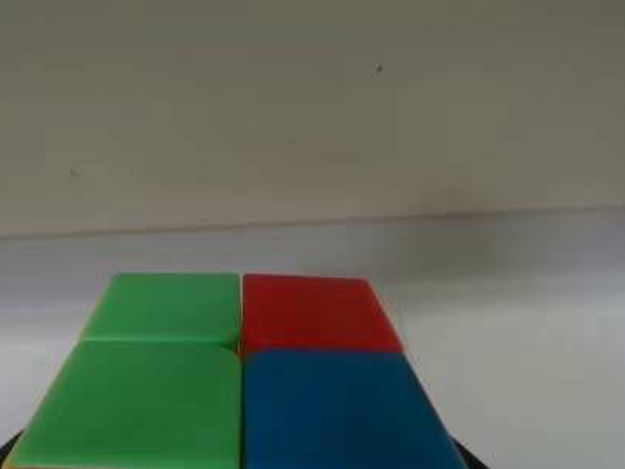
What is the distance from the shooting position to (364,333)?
0.317ft

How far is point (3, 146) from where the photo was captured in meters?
0.22

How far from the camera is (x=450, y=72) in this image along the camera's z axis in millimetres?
245

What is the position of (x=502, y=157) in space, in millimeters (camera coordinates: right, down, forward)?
(101, -41, 293)

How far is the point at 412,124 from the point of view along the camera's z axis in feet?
0.86

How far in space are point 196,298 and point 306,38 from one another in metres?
0.15

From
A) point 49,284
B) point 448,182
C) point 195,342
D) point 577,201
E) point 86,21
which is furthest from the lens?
point 577,201

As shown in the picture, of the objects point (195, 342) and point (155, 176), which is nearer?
point (195, 342)

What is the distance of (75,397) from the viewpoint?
0.07 m

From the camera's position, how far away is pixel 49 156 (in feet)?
0.76

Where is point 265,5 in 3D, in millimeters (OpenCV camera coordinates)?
(-19, -91, 204)

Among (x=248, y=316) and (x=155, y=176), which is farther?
(x=155, y=176)

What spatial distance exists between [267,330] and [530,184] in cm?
26.1

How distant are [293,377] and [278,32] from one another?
169 millimetres

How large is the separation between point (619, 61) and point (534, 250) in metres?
0.10

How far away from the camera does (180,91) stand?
223 mm

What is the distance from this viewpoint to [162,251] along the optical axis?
277 millimetres

